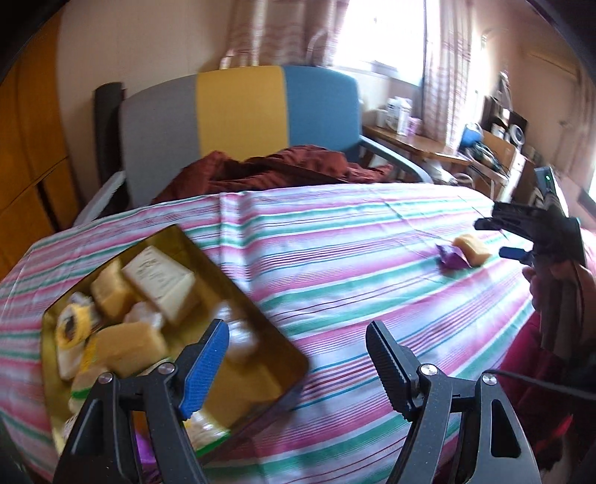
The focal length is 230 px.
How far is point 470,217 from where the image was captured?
18.79 inches

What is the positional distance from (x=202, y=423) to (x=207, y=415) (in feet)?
0.10

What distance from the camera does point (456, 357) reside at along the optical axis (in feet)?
0.69

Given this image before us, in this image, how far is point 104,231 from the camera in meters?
0.38

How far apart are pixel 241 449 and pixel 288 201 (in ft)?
1.39

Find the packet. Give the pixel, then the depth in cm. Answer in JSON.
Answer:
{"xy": [453, 257], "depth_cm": 31.9}

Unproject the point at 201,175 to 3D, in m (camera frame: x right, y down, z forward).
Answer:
(-0.254, -0.225, 0.544)

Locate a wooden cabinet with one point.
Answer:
(22, 156)

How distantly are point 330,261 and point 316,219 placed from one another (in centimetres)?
11.4

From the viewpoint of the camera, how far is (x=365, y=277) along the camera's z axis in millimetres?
309

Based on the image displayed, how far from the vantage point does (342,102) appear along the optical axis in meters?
0.88

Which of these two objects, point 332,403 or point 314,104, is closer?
point 332,403

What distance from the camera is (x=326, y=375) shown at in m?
0.20

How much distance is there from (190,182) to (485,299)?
69.8 cm

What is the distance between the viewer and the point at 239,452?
5.63 inches

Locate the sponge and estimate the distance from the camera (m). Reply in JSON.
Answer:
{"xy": [473, 248], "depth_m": 0.323}

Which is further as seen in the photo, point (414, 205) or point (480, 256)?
point (414, 205)

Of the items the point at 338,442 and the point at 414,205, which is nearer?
the point at 338,442

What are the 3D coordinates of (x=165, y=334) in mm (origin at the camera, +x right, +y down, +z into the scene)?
(-156, 89, 229)

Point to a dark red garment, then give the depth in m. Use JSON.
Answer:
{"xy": [268, 171], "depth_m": 0.580}

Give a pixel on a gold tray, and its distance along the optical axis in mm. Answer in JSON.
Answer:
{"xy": [287, 350], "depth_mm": 187}

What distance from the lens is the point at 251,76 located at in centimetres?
72.3
